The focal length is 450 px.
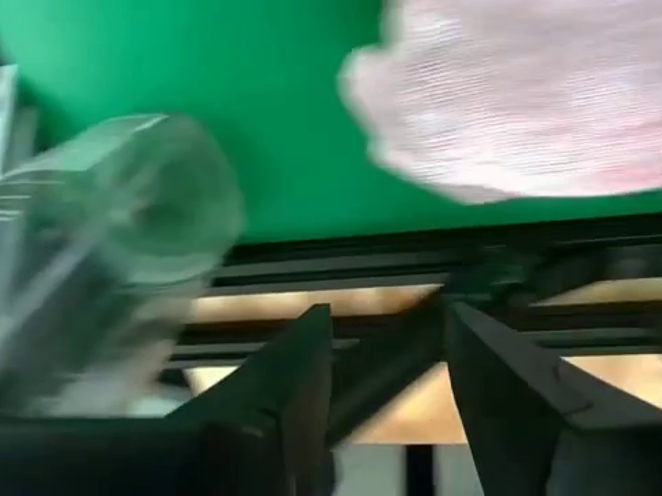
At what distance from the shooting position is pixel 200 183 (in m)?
0.21

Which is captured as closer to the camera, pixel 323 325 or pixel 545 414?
pixel 545 414

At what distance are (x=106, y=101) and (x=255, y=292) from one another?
0.12 m

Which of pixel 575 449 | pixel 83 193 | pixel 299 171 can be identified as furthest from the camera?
pixel 299 171

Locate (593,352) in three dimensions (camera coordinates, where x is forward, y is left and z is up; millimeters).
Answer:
(229, -138, -55)

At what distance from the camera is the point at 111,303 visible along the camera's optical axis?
169 mm

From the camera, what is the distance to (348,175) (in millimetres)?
216

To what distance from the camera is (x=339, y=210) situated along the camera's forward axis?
227 millimetres

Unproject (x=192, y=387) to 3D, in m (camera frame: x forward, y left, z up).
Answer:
(0.302, 0.091, -0.093)

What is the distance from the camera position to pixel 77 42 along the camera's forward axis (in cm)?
19.9

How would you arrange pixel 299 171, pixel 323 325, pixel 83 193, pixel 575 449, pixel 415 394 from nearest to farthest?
pixel 575 449
pixel 323 325
pixel 83 193
pixel 299 171
pixel 415 394

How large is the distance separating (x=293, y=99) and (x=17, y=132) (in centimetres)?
12.7

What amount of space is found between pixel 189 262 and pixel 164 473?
0.579ft

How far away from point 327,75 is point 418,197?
0.229ft

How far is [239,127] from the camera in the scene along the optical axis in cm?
21.1

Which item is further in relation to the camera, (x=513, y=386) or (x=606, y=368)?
(x=606, y=368)

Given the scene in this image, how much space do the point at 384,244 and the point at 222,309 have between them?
10.9 cm

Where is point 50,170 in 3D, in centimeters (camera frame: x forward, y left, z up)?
(15.2, 9.3, 2.6)

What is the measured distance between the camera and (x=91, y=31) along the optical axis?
0.641 ft

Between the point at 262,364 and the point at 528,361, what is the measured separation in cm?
4.4

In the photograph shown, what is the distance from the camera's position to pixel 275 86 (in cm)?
19.7

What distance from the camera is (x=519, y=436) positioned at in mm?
76

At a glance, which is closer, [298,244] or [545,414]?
[545,414]
